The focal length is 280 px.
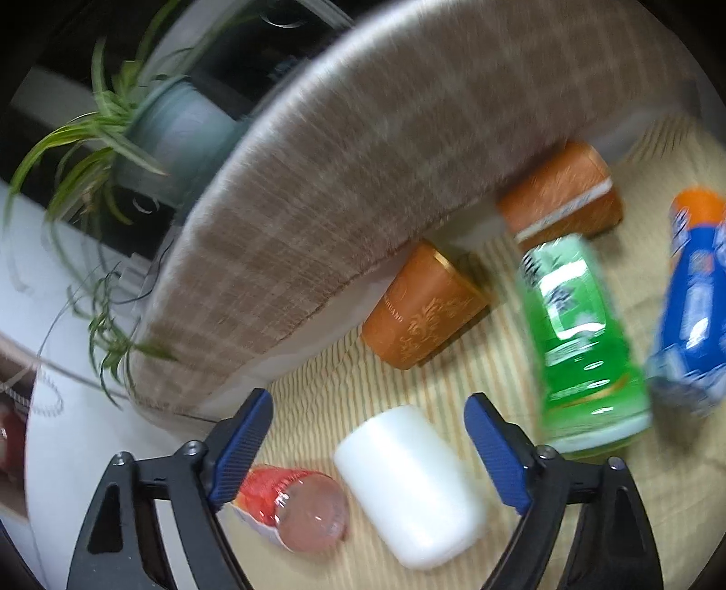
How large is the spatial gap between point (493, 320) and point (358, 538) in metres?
0.23

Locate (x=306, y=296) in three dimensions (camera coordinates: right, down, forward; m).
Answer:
(-0.052, -0.016, 0.247)

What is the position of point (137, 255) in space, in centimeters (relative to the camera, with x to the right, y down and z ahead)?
(-46.4, -12.0, 42.0)

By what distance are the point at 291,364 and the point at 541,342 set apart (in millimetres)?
300

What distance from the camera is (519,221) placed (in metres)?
0.16

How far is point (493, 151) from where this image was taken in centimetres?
15.6

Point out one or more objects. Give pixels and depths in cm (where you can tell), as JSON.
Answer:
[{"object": "green bottle", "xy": [580, 345], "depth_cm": 10.4}, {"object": "white cup", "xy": [408, 485], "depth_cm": 12.9}, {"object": "blue pack", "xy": [690, 308]}]

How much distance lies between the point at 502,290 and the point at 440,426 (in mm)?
118

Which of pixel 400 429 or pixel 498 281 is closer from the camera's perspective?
pixel 400 429

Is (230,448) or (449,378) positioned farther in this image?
(449,378)

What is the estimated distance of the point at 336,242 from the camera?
0.20 meters

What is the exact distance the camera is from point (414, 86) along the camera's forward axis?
11.8cm

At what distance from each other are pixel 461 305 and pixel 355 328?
141 mm

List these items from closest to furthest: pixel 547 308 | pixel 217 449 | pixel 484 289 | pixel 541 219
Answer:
pixel 217 449, pixel 547 308, pixel 541 219, pixel 484 289

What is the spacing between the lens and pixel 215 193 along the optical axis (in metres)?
0.16

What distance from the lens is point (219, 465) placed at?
0.206ft

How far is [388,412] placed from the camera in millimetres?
162

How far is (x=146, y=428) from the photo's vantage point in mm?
370
